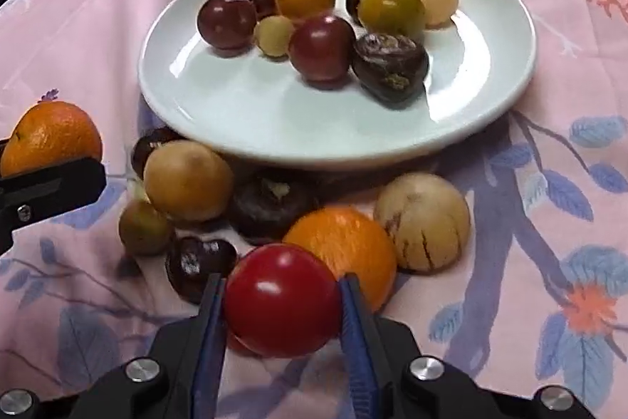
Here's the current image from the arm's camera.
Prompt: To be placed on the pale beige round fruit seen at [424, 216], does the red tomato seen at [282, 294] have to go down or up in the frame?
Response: Up

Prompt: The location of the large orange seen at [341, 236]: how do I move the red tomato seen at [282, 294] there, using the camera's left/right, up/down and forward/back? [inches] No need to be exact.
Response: Right by 1 in, then up by 0 in, then forward by 2 in

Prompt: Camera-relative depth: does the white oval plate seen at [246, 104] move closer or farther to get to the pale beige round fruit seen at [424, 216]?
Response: Closer

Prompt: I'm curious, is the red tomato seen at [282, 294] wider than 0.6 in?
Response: Yes

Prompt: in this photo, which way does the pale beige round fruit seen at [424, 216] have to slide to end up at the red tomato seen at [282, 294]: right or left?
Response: Left

